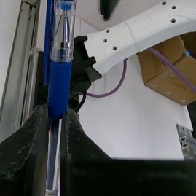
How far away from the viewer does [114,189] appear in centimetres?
3.3

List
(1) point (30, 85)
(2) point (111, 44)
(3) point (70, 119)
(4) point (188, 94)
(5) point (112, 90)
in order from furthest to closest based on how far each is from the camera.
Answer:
1. (4) point (188, 94)
2. (5) point (112, 90)
3. (1) point (30, 85)
4. (2) point (111, 44)
5. (3) point (70, 119)

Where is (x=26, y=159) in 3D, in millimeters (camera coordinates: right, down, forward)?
(-20, 17, 80)

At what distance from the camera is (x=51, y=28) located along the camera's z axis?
0.408 ft

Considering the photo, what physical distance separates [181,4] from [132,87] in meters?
0.415

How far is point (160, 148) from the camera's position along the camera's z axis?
2.616ft

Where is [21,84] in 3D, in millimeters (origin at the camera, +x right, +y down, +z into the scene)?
(-155, -26, 568)

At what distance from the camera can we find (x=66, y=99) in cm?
14.0

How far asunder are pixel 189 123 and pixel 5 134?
2.208 ft

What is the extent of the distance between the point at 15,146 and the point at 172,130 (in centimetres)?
84.2

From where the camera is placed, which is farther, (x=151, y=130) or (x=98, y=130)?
(x=151, y=130)

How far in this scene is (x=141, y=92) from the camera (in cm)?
86.4

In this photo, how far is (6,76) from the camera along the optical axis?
1.798 feet

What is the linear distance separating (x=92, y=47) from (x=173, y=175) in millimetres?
471

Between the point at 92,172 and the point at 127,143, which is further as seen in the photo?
the point at 127,143

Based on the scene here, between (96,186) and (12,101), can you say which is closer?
(96,186)

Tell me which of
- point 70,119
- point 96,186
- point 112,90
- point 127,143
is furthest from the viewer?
point 112,90

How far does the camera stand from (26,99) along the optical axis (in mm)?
555

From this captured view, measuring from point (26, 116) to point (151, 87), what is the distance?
1.593ft

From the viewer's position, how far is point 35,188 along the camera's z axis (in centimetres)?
7.8

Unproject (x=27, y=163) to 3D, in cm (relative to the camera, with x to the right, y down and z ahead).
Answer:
(-1.9, 1.8, 7.6)

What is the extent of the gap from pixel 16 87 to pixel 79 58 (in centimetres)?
14.9

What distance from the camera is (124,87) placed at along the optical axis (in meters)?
0.817
